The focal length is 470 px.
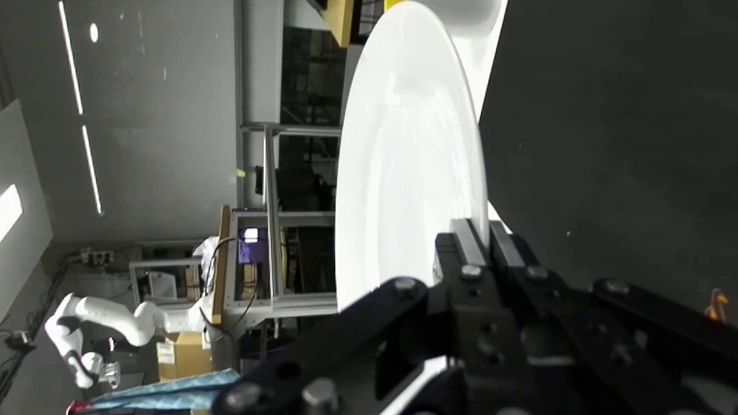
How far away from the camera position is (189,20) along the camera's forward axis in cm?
360.2

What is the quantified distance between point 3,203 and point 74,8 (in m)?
1.510

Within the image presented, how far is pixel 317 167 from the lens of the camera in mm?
4471

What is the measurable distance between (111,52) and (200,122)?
80.7 centimetres

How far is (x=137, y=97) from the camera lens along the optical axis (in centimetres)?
378.1

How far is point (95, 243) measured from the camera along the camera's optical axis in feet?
14.094

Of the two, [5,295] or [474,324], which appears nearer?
[474,324]

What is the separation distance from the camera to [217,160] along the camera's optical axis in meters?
4.124

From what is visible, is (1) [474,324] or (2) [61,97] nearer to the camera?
(1) [474,324]

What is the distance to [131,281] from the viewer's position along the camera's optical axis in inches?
174.80

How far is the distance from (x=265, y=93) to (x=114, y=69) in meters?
1.147

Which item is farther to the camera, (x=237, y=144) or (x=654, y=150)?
(x=237, y=144)

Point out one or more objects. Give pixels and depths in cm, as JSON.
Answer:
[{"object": "plate", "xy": [400, 153], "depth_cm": 25.9}]

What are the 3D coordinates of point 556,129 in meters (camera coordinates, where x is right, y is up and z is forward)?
(0.147, 0.061, 0.357)

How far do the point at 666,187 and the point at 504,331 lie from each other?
22.3cm

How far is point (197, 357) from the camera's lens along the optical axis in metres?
3.862

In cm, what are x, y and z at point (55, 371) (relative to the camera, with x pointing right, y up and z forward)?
(-289.3, -151.9, 448.3)

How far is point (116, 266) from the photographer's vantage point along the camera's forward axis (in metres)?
4.436
